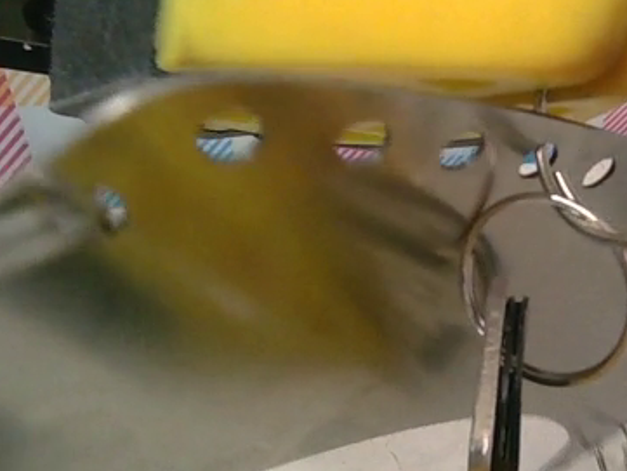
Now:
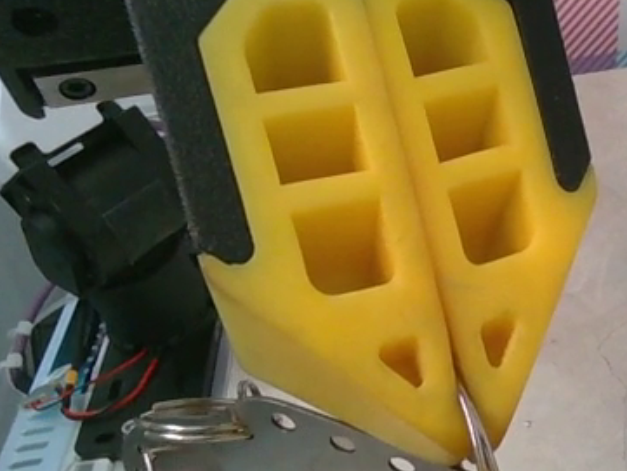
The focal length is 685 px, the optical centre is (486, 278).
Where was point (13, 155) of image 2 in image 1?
out of view
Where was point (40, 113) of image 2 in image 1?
moved
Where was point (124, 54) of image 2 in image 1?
moved
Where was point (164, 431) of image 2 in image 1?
moved
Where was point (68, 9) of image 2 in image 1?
moved
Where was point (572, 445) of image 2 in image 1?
out of view
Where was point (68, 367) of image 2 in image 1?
out of view
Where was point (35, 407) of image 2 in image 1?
out of view
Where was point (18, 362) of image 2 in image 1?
out of view
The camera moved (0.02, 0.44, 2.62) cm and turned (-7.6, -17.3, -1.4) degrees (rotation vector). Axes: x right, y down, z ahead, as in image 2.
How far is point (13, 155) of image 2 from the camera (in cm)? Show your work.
Same point in image 1: out of view, so can't triangulate
Depth ≈ 32.6 cm
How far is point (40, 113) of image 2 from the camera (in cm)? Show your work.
Same point in image 1: it moved, so can't triangulate
Depth ≈ 12.1 cm
